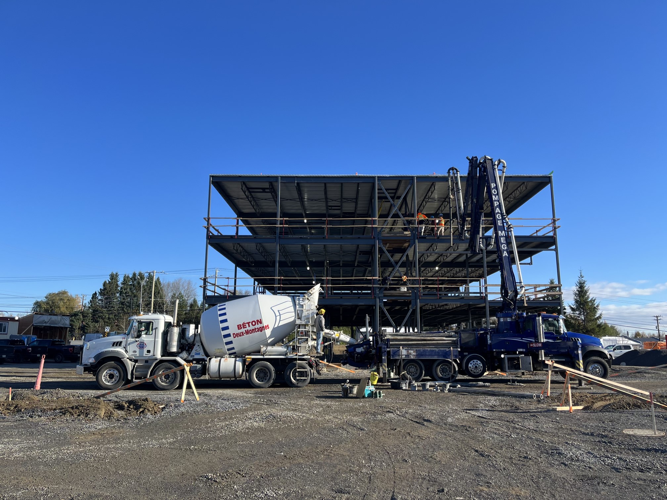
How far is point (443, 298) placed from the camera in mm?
25234

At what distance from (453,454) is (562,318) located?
1338 cm

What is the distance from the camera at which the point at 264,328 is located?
16.9m

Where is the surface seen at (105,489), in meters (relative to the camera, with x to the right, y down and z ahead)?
(-2.81, 2.96, 5.79)

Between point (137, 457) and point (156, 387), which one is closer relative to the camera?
point (137, 457)

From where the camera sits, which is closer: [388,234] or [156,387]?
[156,387]

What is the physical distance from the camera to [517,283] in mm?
18672

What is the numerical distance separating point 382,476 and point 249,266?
27.9 meters

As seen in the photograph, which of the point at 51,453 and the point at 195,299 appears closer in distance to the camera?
the point at 51,453

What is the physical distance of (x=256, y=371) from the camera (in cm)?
1684

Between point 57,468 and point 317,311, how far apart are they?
38.6 ft

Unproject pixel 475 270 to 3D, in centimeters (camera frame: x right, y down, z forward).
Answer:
(1016, 143, 3347)

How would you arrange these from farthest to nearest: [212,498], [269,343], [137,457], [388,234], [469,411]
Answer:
1. [388,234]
2. [269,343]
3. [469,411]
4. [137,457]
5. [212,498]

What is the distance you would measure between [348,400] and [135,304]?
61.6 m

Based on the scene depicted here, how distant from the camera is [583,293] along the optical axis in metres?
49.0

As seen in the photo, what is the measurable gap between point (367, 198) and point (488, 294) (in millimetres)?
8914

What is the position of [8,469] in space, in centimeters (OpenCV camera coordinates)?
(-462, 312, 667)

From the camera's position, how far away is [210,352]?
1708 cm

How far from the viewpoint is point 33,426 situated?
9.92m

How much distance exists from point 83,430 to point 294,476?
18.4ft

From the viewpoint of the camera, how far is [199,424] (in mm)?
10008

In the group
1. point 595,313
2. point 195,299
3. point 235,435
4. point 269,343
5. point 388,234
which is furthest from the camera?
point 195,299

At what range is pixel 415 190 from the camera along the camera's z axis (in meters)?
25.1
